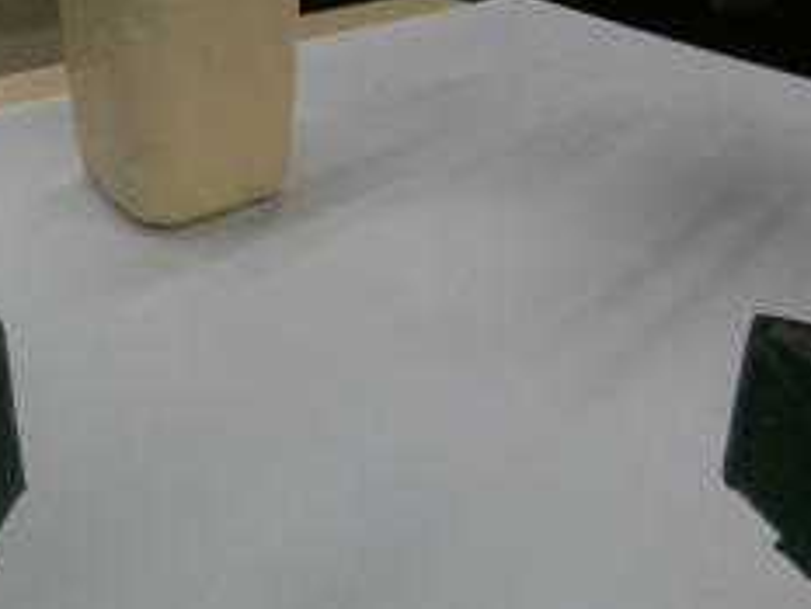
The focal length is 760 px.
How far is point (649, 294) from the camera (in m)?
0.314
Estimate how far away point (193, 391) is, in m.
0.255
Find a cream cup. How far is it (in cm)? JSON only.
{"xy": [179, 64], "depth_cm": 28.6}
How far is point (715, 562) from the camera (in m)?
0.210
